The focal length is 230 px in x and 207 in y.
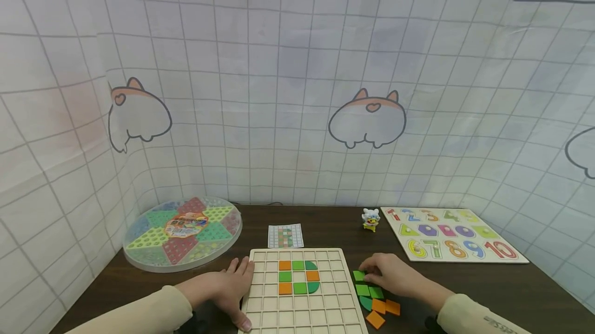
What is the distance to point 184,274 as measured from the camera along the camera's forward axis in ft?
1.665

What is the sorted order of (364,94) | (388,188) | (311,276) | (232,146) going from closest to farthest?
1. (311,276)
2. (364,94)
3. (232,146)
4. (388,188)

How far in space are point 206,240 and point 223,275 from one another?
0.651 feet

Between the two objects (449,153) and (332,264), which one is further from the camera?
(449,153)

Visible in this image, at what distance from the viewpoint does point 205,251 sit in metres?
0.545

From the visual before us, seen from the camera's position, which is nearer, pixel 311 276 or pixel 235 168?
pixel 311 276

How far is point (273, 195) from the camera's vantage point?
0.756 meters

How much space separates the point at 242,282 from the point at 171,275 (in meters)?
0.197

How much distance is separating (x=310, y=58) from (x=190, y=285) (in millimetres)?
551

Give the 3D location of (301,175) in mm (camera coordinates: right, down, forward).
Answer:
(10, 30, 715)

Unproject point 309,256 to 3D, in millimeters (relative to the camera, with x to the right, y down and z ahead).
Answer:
(27, 236, 552)

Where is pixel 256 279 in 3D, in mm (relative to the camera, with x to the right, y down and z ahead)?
(-88, 265, 491)

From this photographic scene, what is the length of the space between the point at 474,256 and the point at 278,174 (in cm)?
56.8

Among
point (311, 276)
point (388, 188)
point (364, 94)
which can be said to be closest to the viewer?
point (311, 276)

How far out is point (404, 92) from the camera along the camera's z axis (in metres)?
0.582

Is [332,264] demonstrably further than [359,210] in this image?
No

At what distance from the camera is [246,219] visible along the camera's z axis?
0.674 meters

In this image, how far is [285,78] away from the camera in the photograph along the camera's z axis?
56.3cm

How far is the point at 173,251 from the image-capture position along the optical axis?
1.791 feet

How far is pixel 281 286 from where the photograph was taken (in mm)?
476

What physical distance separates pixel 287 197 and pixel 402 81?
0.490 m

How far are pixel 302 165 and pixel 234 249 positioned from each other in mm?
313

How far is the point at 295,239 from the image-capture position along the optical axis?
608 millimetres
